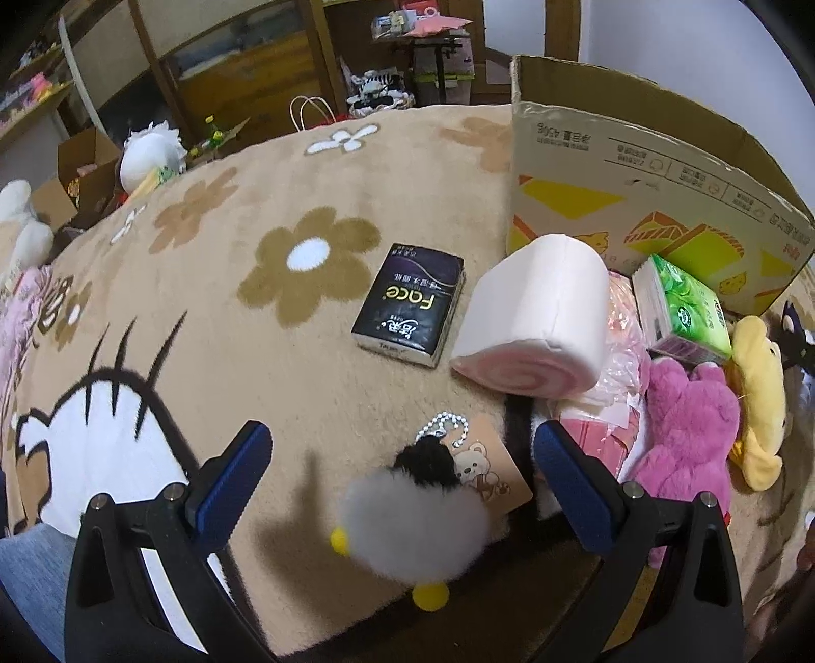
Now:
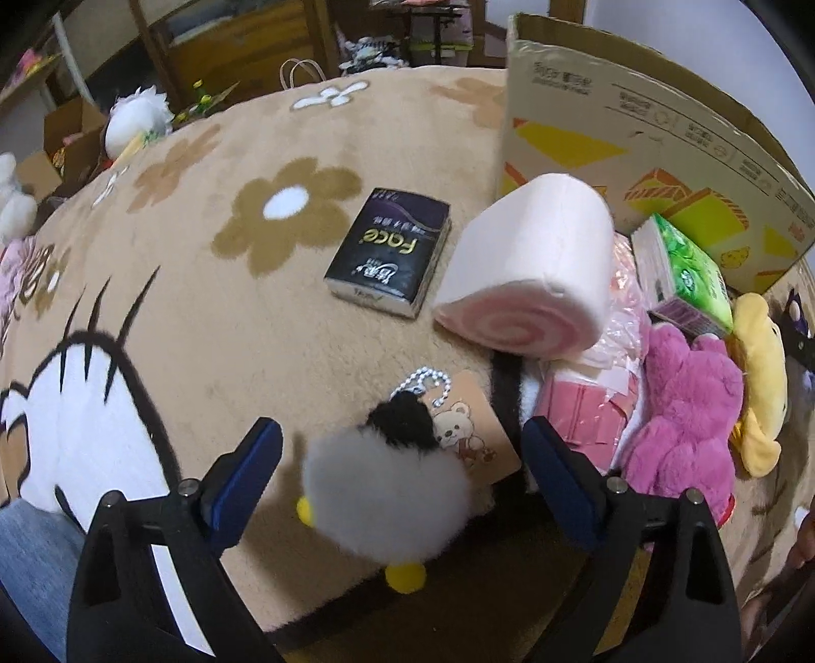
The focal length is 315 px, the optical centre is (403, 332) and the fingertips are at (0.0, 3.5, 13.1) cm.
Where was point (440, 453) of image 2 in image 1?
[461, 489]
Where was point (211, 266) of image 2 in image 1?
[239, 314]
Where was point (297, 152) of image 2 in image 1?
[315, 201]
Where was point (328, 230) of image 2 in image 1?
[351, 283]
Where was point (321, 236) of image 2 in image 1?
[344, 289]
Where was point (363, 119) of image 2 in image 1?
[376, 166]
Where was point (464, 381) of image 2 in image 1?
[480, 423]
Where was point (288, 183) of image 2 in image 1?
[309, 234]
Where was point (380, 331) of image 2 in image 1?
[404, 379]
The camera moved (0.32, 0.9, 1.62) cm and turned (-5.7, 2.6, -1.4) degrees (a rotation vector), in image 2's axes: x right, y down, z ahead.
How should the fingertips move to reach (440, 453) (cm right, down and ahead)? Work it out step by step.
Match in image 1: (461, 489)
Lens distortion: too large to triangulate
Depth by eye ~ 10.1 cm
Right of the camera ~ 1.3 cm
Down from the camera ~ 4.1 cm
Offset = (right, down, depth) - fingertips = (1.3, 4.1, 10.1) - (0.0, 3.5, 13.1) = (1.3, 0.6, -3.0) cm
Between the fingers? maybe
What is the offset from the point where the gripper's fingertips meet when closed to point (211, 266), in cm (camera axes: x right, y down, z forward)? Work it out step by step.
Match in image 1: (239, 314)
Lens distortion: too large to triangulate
Depth by eye ~ 18.3 cm
Right of the camera ~ -13.1 cm
Down from the camera ~ -4.5 cm
Offset = (right, down, depth) - fingertips = (-13.1, -4.5, 18.3) - (0.0, 3.5, 13.1) = (-13.1, -8.0, 5.2) cm
Between the fingers? no
